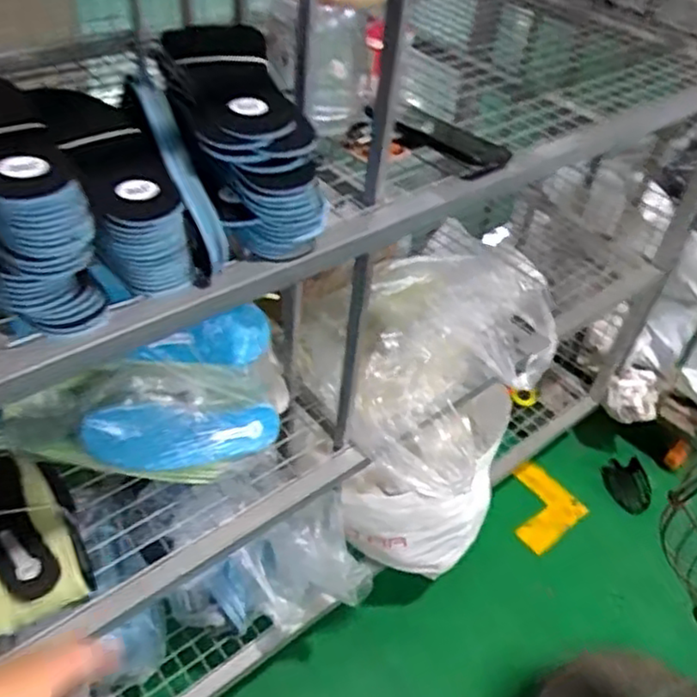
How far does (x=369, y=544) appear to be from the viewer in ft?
3.640

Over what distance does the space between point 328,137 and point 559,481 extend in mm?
1109

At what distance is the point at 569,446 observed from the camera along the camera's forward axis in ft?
5.349

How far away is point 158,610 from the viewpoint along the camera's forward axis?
96.5 centimetres

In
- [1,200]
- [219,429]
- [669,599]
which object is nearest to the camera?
[1,200]

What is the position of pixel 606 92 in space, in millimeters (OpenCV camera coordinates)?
(353, -351, 927)

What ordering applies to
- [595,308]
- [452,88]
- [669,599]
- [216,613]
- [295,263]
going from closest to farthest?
1. [295,263]
2. [452,88]
3. [216,613]
4. [595,308]
5. [669,599]

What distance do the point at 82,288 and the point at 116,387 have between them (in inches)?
9.57

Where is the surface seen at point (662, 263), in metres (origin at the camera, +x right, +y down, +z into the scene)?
(0.582, -0.159, 1.272)

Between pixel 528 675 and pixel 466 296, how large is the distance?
29.31 inches

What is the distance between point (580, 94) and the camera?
0.914m

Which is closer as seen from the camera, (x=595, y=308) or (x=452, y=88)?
(x=452, y=88)

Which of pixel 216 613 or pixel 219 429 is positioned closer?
pixel 219 429

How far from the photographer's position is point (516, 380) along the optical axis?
971 mm

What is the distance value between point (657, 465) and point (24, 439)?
1.331 m

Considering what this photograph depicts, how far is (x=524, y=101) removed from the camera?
2.842 feet

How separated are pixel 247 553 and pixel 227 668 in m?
0.182

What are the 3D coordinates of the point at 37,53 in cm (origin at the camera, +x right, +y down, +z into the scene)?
(-37.2, -35.2, 80.2)

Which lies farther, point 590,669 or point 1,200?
point 590,669

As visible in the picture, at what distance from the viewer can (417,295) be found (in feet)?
3.027

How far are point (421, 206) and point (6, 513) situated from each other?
0.516 metres

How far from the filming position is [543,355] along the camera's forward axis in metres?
0.975

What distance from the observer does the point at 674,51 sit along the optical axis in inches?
41.15
